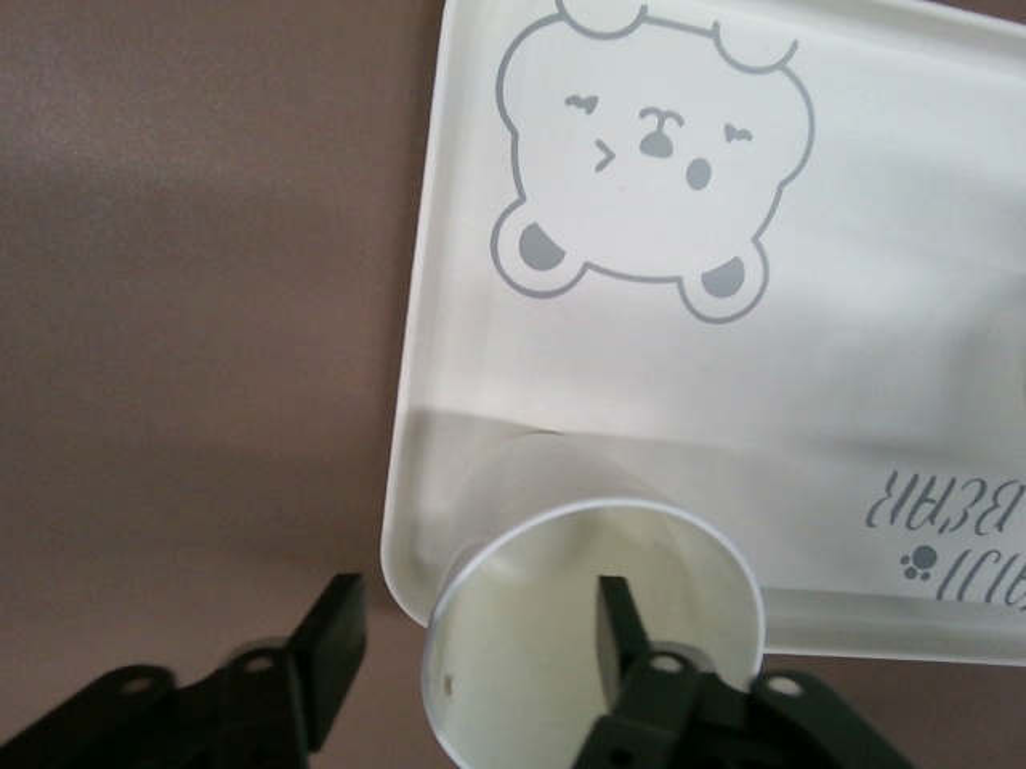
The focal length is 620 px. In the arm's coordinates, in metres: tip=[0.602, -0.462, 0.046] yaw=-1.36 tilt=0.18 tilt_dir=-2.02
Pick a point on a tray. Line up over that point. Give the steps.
Tray: at (900, 289)
Where the gripper would land: (466, 541)
Offset right in the picture ≈ 0.155 m
Offset up in the picture ≈ 0.082 m
Picture right, in the arm's axes = (cos(yaw), sin(yaw)) = (cos(-1.36), sin(-1.36)) = (0.209, -0.978)
Picture up, in the arm's axes = (-sin(yaw), cos(yaw)) = (0.978, 0.209)
Move = offset right × picture right + offset up × picture up = 0.155 × (0.209, -0.978) + 0.082 × (0.978, 0.209) = (0.113, -0.134) m
New position = tip + move = (0.602, -0.462) + (0.113, -0.134) = (0.715, -0.596) m
Length of the move = √(0.113² + (-0.134)²) = 0.175 m
Already lined up (within 0.02 m)? 0.175 ≥ 0.02, so no
